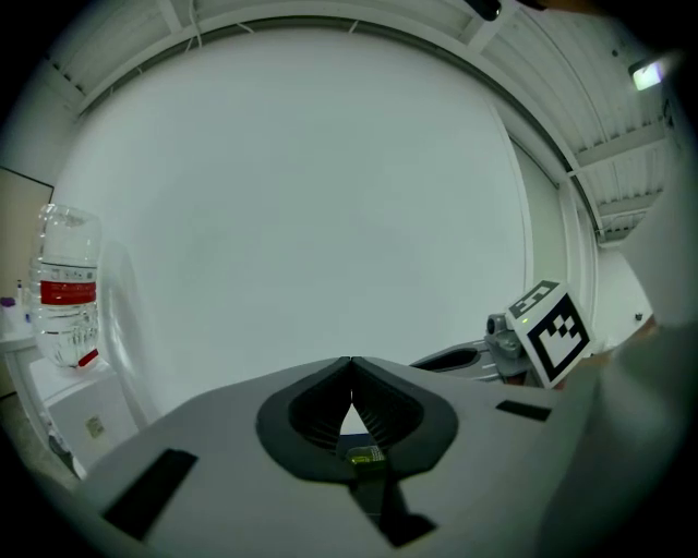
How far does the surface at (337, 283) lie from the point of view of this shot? The surface at (337, 283) sits about 376 mm away.
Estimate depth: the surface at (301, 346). That's 366 mm.
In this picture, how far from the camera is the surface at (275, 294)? Around 354 mm.
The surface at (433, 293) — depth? I'd estimate 420 mm.
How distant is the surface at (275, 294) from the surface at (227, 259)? Close to 144 mm.
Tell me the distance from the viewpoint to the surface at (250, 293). Roughly 344 mm from the viewpoint.
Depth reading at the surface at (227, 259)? Somewhere near 333 mm.
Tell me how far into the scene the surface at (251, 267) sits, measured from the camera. 344 mm from the camera.
